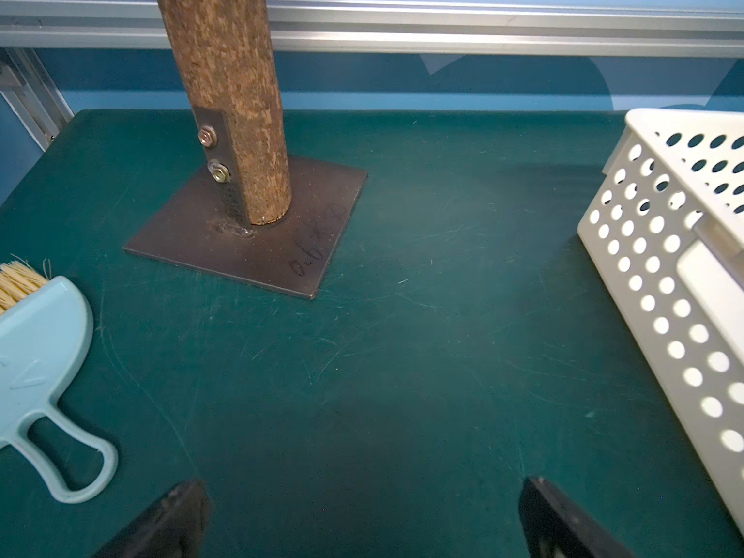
### What planar move lines the claw up with the white perforated basket @ (708, 225), no forward motion?
[a] 6.0 inches to the right, 2.0 inches down
[b] 6.0 inches to the left, 2.0 inches down
[c] 6.0 inches to the left, 2.0 inches up
[d] 6.0 inches to the right, 2.0 inches up
d

### tcp to the white perforated basket @ (708, 225) along the approach axis, how far
[a] 3.1 inches
[b] 11.6 inches
[c] 6.0 inches
a

